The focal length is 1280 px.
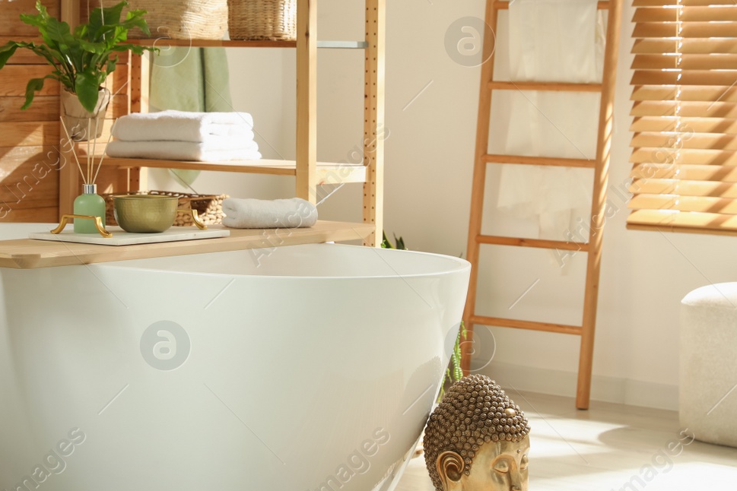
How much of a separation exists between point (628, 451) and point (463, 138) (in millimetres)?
1493

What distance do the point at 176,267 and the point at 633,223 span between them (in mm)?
1951

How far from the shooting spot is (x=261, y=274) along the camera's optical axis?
344cm

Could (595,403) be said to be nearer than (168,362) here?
No

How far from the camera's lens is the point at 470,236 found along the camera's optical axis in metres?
4.76

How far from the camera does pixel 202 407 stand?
272 centimetres

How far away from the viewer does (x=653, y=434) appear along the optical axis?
411cm

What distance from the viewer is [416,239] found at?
503 centimetres

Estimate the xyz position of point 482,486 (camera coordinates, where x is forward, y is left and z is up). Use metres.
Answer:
(2.86, -0.25, -0.53)

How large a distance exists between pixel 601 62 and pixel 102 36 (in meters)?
1.88

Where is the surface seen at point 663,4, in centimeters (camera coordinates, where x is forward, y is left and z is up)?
(442, -101, 83)

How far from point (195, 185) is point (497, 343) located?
1285 mm

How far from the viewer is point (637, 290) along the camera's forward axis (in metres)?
4.55

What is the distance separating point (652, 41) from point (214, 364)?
2.39m

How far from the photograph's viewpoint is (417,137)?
16.4 feet

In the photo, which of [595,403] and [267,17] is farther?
[595,403]

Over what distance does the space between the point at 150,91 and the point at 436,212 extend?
123cm

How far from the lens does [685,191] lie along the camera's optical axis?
174 inches

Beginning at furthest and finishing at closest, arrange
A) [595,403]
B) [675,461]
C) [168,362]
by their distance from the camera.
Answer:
[595,403] > [675,461] > [168,362]

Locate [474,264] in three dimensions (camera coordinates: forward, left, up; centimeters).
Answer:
(480, -40, -7)

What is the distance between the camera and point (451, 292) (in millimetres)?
2836

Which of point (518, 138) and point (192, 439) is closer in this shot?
point (192, 439)

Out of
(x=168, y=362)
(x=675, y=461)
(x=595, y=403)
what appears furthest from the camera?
(x=595, y=403)
